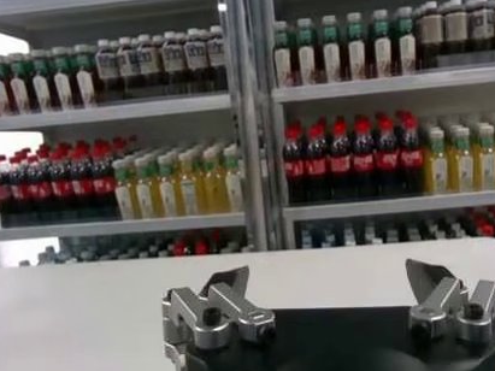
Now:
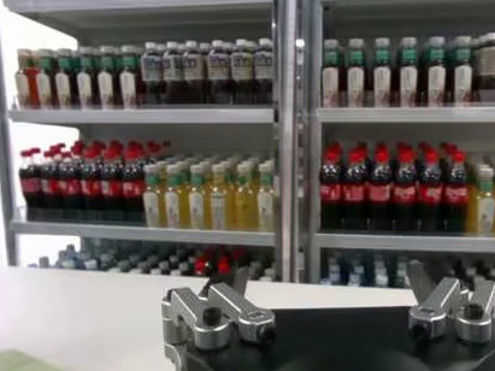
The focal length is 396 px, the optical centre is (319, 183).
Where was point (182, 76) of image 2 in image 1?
[138, 70]
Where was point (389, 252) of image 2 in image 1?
[357, 219]
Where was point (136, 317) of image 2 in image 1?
[115, 294]
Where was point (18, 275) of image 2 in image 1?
[0, 273]
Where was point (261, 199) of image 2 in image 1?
[230, 181]
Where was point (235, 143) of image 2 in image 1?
[198, 131]
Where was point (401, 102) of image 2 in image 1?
[352, 76]
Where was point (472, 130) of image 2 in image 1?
[425, 96]
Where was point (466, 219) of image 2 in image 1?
[422, 180]
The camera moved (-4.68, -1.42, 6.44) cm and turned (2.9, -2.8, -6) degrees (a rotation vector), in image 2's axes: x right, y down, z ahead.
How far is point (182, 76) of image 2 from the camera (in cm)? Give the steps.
Match in image 1: (138, 70)
Lens distortion: small
Corrected for the turn = (138, 70) rotated by (-2.9, 2.8, 6) degrees = (174, 77)
Disparity in x = 174 - 182 = -8 px, too small to triangulate
Depth by eye ≈ 119.2 cm
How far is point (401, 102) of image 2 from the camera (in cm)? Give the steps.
Match in image 1: (352, 76)
Lens distortion: small
Corrected for the turn = (352, 76) rotated by (-2.9, 2.8, 6) degrees = (381, 102)
Disparity in x = 381 - 401 = -20 px
Pixels from centre = 381 - 319 = 62 px
Depth = (focal length × move right - pixels from centre × move ahead) / disparity = (396 × (-4.68) - 62 × 6.44) / (-20) = (-1853.28 - 399.28) / (-20) = -2252.56 / (-20) = 112.6 cm
